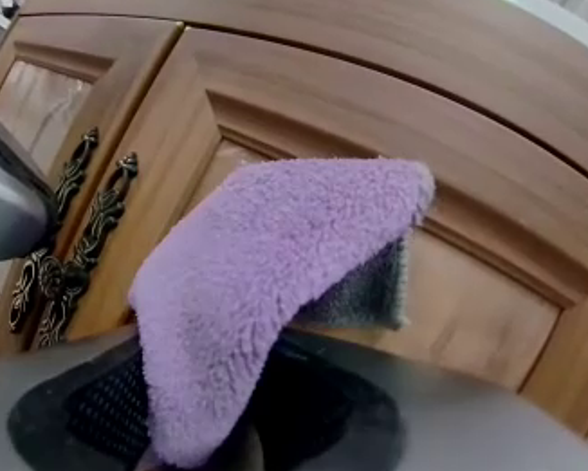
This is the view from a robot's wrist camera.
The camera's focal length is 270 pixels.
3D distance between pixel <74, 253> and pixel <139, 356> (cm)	8
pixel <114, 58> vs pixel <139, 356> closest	pixel <139, 356>
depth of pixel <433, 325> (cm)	10
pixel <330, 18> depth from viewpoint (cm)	10
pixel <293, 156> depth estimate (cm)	11
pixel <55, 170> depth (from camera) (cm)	12
